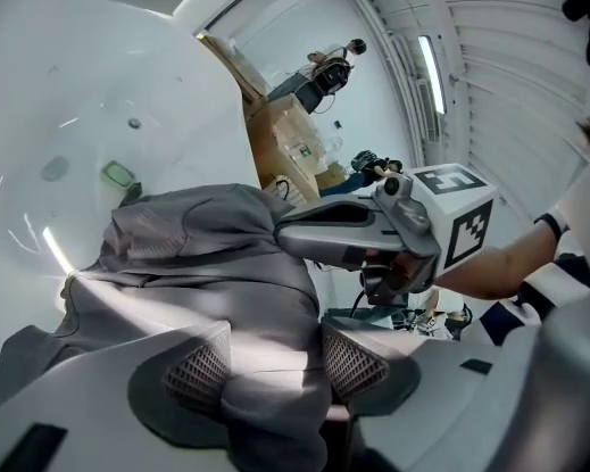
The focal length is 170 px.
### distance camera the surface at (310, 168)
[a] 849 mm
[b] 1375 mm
[b] 1375 mm

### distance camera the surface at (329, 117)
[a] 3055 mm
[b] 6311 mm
[a] 3055 mm

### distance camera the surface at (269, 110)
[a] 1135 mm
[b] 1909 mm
[a] 1135 mm

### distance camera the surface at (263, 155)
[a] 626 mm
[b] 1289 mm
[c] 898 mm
[c] 898 mm

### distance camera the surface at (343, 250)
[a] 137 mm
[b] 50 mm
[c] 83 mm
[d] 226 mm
[a] 137 mm

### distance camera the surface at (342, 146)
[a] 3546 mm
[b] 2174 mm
[a] 3546 mm

